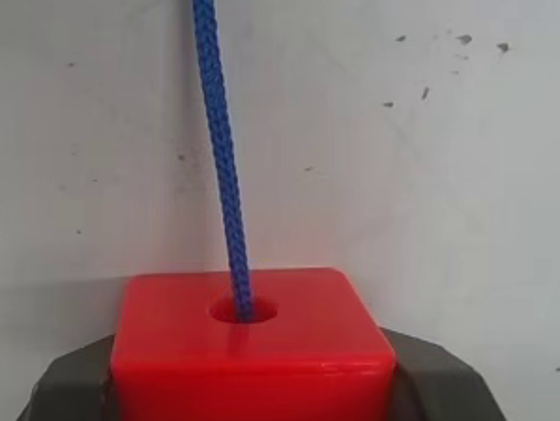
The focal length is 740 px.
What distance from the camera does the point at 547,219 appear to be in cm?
10.0

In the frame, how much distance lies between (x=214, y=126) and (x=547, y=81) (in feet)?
0.132

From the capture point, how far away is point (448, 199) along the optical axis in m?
0.098

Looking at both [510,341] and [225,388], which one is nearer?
[225,388]

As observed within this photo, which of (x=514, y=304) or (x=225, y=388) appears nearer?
(x=225, y=388)

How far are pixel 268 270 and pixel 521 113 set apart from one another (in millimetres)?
36

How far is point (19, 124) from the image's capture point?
0.283 ft

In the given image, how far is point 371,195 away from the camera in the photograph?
9.6 centimetres

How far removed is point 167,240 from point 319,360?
0.028 meters

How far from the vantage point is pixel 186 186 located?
0.301ft

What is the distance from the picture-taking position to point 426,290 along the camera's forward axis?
0.331 ft

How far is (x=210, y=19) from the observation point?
0.278 feet

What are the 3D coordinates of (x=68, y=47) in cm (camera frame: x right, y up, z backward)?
(-2.4, 1.9, -8.4)

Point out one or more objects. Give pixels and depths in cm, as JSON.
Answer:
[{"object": "red cube", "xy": [251, 418], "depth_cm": 7.6}]

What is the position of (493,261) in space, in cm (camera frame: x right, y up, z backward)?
(2.8, -0.7, -10.1)

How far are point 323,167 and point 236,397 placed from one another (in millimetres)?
32

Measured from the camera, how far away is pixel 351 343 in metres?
0.081
